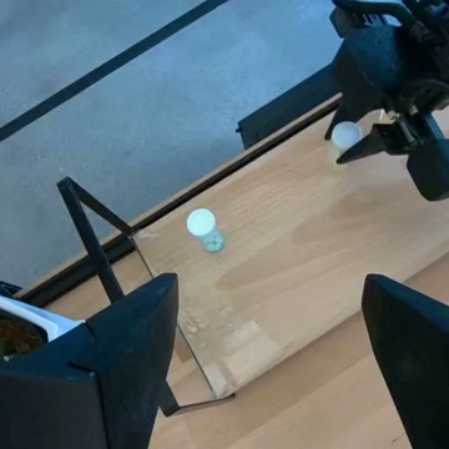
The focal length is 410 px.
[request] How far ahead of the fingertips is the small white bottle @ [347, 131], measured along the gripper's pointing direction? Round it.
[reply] Estimated 29 centimeters.
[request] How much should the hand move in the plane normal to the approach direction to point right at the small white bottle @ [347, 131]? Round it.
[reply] Move 10 centimeters right and 1 centimeter up.
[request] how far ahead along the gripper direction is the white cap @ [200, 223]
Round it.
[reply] About 26 centimeters, forward only.
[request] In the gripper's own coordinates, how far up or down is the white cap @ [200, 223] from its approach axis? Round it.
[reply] It's 7 centimeters down.
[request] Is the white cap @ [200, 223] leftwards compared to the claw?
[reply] yes
